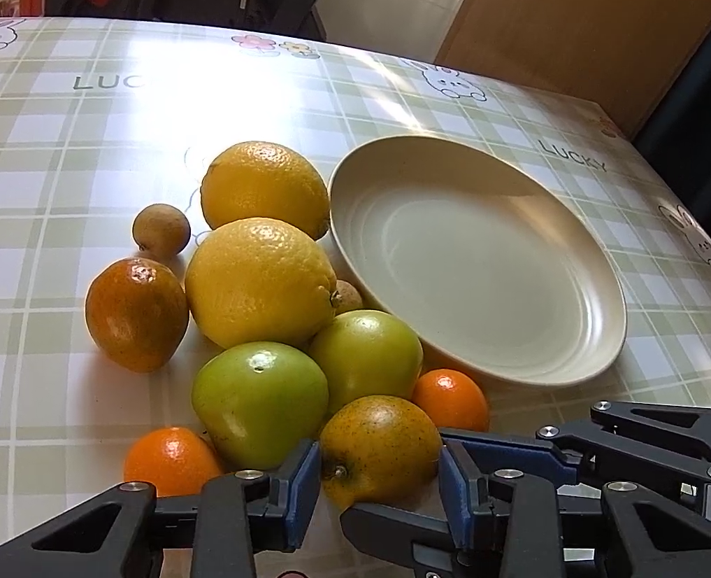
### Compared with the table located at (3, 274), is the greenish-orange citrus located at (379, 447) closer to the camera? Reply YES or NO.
YES.

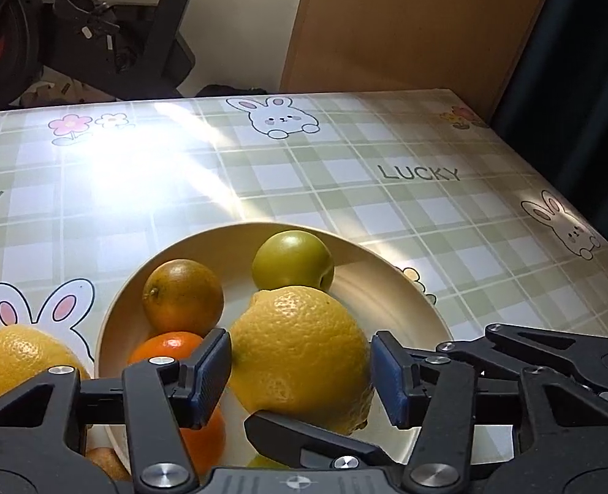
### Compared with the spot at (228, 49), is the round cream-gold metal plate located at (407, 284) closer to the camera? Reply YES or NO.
YES.

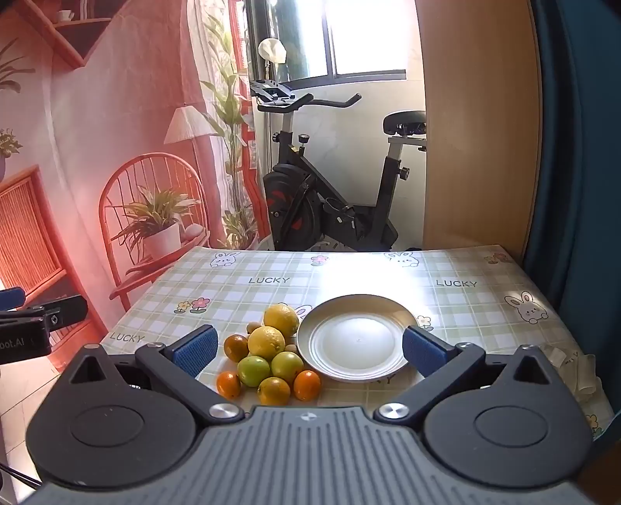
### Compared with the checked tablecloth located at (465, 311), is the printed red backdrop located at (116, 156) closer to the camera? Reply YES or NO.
NO.

